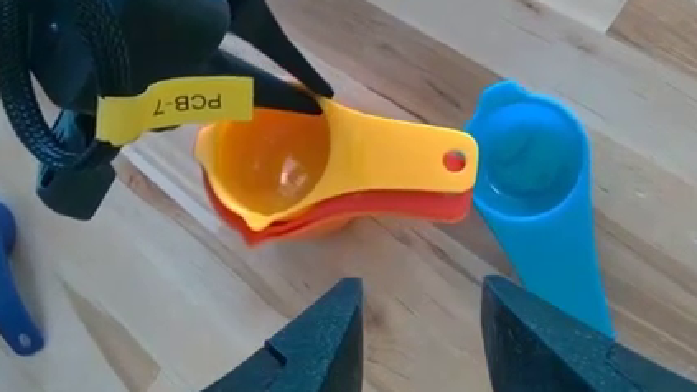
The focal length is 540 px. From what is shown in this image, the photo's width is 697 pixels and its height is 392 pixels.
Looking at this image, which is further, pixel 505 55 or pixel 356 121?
pixel 505 55

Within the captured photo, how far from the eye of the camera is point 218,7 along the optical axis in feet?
0.56

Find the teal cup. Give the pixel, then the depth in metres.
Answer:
(529, 157), 0.255 metres

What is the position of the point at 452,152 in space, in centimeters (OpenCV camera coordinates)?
(4.7, -2.0, 23.9)

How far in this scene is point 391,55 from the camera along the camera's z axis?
0.32 m

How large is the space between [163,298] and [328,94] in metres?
0.20

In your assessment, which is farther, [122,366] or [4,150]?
[4,150]

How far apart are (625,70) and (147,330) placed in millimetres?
335

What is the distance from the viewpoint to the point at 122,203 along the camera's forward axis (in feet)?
1.28

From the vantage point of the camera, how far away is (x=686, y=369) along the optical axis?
0.779 ft

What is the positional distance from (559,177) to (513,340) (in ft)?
0.59

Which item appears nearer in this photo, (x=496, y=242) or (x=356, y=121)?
(x=356, y=121)

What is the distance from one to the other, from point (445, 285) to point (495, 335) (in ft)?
0.65

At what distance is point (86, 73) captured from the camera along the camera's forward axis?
16.8 centimetres

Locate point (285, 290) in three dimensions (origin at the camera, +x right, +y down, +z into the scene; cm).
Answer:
(-3.8, 5.8, 32.8)

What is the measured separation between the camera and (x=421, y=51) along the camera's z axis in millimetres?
310

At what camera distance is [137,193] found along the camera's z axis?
1.265 ft

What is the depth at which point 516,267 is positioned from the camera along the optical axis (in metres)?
0.25
